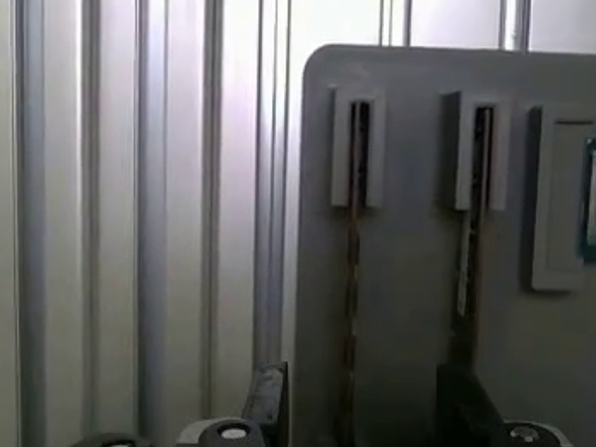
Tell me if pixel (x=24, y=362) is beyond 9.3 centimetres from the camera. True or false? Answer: True.
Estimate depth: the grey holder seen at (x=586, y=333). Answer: Estimated at 21.9 centimetres.
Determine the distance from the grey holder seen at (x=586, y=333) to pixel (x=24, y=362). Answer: Best guess: 18.7 centimetres.
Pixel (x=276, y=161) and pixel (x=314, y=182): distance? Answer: Approximately 1.7 centimetres.
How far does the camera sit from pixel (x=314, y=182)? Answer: I'd estimate 21.2 centimetres.
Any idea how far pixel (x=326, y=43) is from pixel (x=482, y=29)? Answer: Around 5.1 centimetres, point to point.
